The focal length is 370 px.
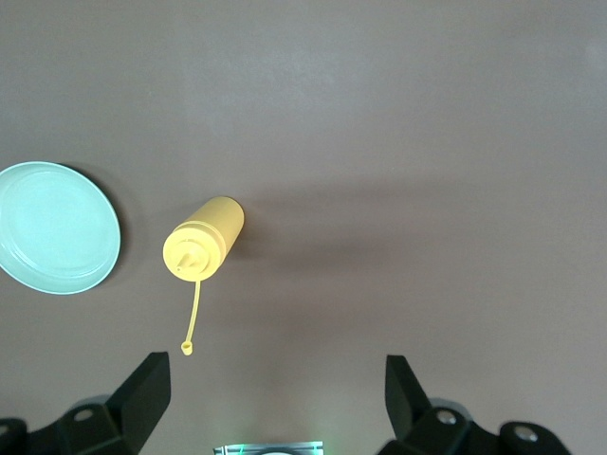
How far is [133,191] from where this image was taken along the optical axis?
535mm

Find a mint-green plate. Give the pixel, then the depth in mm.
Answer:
(52, 228), 544 mm

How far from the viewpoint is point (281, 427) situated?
25.69 inches

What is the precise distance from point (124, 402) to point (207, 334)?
1.679 ft

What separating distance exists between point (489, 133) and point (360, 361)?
0.41 meters

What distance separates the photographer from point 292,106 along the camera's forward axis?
503mm

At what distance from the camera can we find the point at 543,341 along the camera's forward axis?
0.61 meters

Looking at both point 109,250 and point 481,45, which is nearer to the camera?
point 481,45

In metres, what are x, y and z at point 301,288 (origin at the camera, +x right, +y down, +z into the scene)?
(-0.007, 0.094, 0.578)

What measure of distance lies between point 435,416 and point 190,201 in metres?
0.49

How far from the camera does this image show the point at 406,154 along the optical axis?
0.52 meters

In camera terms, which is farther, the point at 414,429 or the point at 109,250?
the point at 109,250

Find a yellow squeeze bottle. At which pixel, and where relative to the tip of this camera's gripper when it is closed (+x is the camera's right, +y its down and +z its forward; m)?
(204, 248), offset (-0.095, -0.039, 0.218)

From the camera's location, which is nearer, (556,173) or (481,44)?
(481,44)

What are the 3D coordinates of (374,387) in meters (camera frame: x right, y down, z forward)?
(0.118, 0.273, 0.631)

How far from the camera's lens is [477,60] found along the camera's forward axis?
0.49 meters

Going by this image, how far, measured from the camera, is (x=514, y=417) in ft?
2.13

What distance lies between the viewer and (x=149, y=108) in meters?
0.50

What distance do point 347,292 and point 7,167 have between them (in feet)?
1.75
